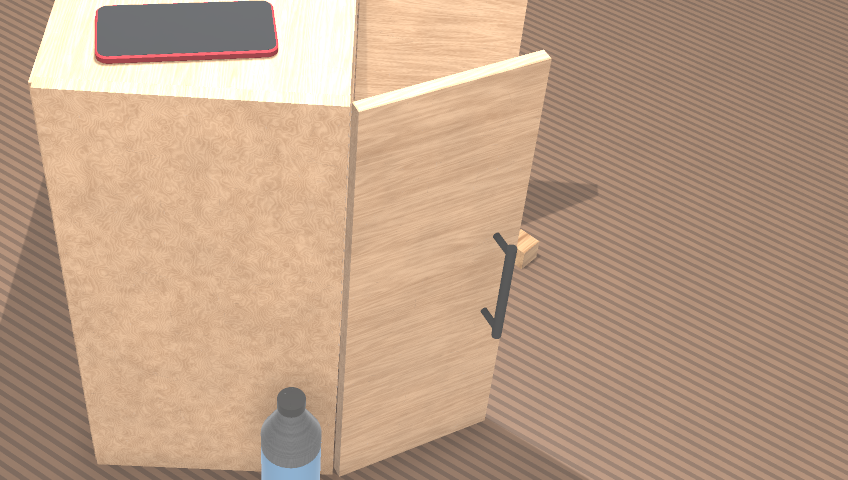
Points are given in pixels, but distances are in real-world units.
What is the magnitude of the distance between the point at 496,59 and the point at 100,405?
0.618 metres

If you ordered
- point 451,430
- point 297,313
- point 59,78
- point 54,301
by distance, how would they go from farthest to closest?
point 54,301
point 451,430
point 297,313
point 59,78

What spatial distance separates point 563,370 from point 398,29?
477 millimetres

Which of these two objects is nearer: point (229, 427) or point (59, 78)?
point (59, 78)

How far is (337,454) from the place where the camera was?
150.9 cm

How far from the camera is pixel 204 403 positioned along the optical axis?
143.7 cm

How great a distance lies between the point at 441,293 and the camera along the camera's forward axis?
54.14 inches

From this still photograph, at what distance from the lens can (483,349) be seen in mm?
1491

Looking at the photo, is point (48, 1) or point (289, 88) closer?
point (289, 88)

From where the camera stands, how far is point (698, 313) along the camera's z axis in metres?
1.756

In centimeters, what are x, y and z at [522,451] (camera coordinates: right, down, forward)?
(11.8, 25.4, 157.9)

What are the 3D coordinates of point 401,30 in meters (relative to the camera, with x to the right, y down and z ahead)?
(-0.027, -0.250, 1.570)

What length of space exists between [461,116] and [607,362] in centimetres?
59.2

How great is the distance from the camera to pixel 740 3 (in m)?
2.261

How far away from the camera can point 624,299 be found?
1.763 meters

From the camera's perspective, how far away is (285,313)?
1.328 metres

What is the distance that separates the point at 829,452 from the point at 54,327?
0.976m
